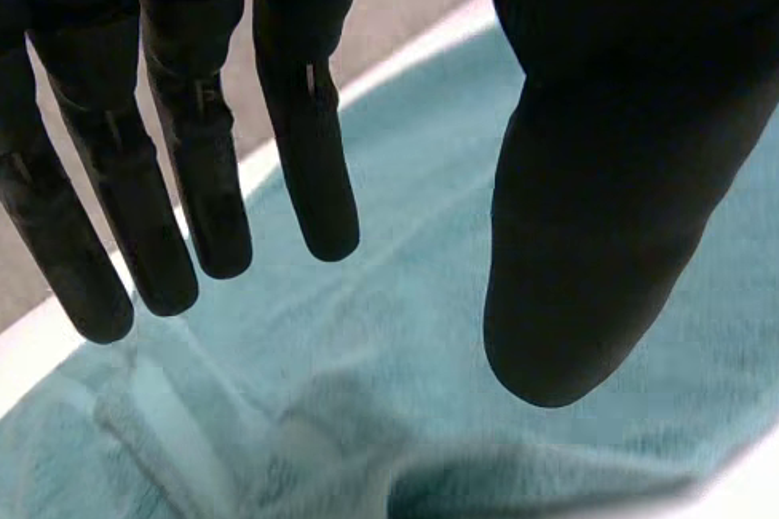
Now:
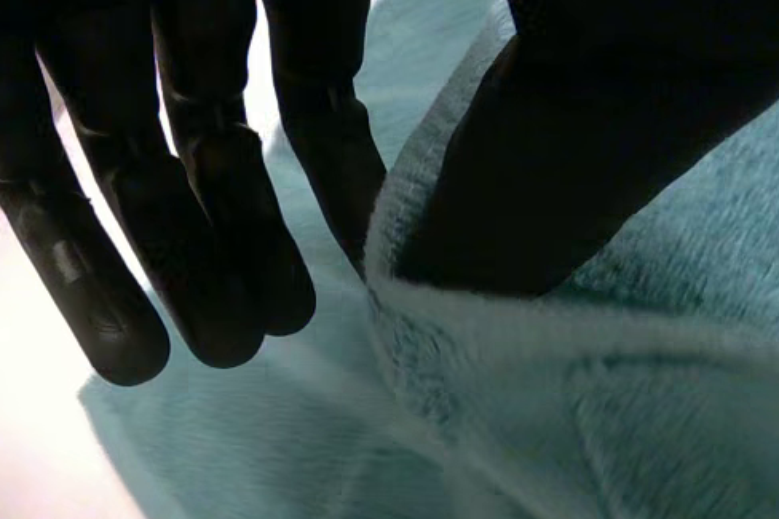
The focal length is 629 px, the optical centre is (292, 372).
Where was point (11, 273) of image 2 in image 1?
[38, 351]
